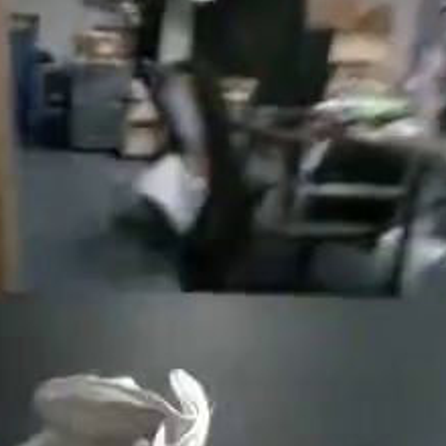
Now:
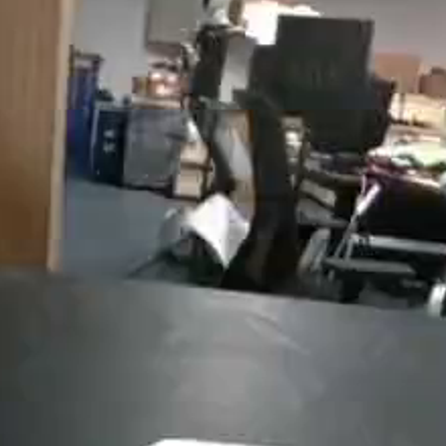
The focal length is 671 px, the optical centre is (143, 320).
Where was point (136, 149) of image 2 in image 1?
[84, 111]
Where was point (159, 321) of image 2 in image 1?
[121, 334]
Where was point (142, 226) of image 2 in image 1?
[96, 192]
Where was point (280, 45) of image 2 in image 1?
[219, 5]
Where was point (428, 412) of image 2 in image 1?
[380, 409]
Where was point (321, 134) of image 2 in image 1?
[265, 91]
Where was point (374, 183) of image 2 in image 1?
[318, 141]
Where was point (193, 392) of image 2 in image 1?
hidden
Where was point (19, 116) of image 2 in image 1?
out of view
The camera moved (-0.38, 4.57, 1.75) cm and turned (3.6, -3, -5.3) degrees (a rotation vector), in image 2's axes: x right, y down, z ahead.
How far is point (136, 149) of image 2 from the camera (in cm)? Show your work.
In image 1: (84, 111)
Lens distortion: small
Corrected for the turn = (84, 111) rotated by (-3.6, 3, 5.3) degrees = (137, 154)
Shift in y = 154 - 149 = 5 px, too small to triangulate
Depth by eye: about 609.6 cm
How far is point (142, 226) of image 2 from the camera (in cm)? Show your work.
In image 1: (96, 192)
Lens distortion: small
Corrected for the turn = (96, 192) rotated by (-3.6, 3, 5.3) degrees = (141, 233)
Shift in y = 233 - 226 = 7 px, too small to triangulate
Depth by eye: about 467.4 cm
